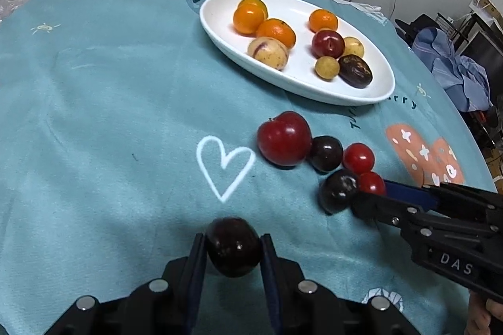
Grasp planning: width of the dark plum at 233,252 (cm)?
about 2.5 centimeters
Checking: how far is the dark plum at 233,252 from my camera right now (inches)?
about 4.2 inches
